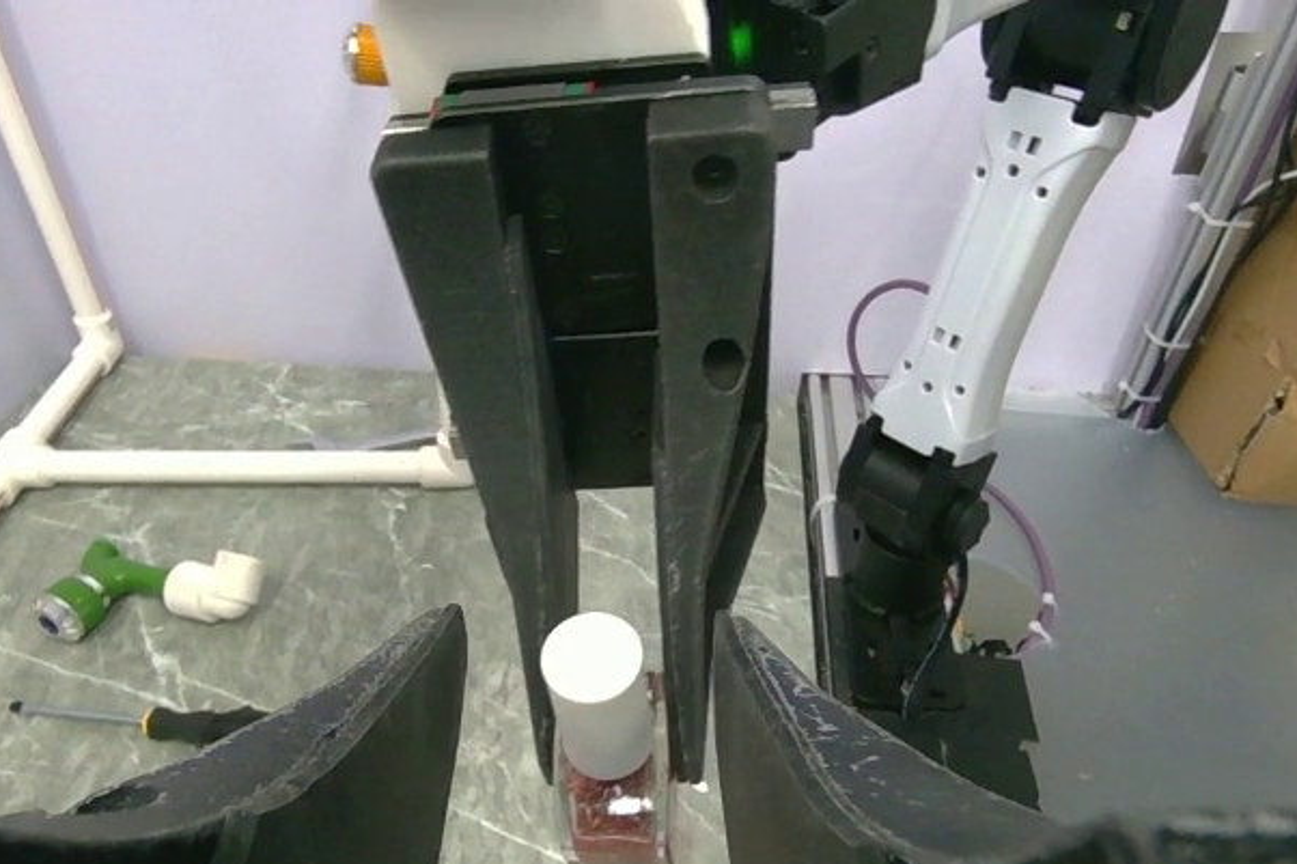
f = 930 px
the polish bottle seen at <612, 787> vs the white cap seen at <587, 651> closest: the white cap
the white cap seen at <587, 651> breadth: 1.4 centimetres
